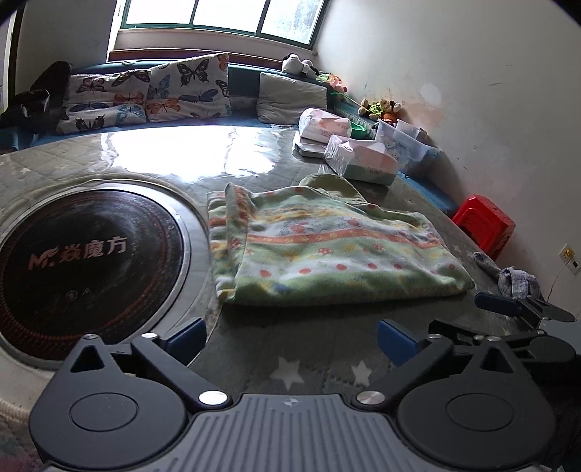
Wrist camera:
- farthest of the surface at (370, 334) and the surface at (234, 342): surface at (370, 334)
- farther one between the surface at (216, 98) and the surface at (498, 359): surface at (216, 98)
- viewer distance to the surface at (350, 361) (cm): 19.9
- the surface at (414, 102) vs the surface at (242, 348) depth delta (cm): 145.0
